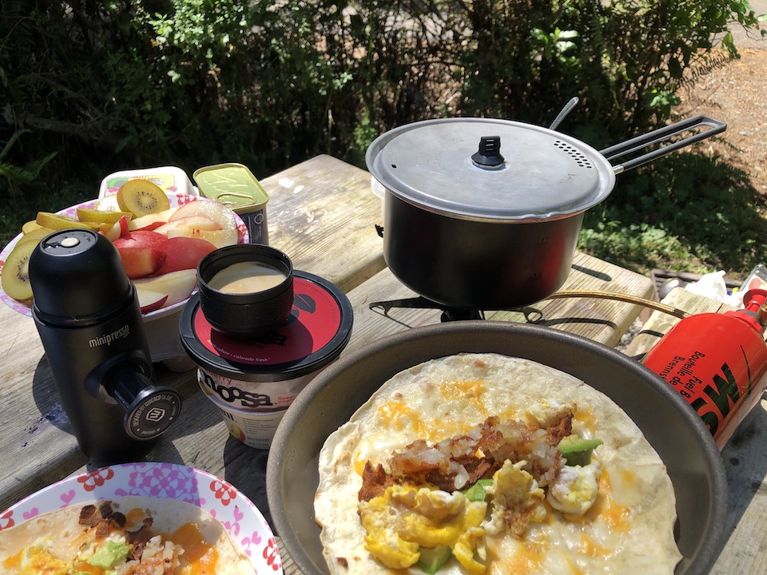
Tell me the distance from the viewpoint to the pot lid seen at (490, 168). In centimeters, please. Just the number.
67.0
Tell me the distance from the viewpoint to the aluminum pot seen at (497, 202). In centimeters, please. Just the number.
63.3
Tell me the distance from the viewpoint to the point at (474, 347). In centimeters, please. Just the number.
64.0
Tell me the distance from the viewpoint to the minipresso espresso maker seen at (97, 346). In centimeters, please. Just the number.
56.5
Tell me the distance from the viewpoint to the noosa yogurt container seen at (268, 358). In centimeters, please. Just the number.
59.5
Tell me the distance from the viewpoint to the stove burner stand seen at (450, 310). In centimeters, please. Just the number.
73.8
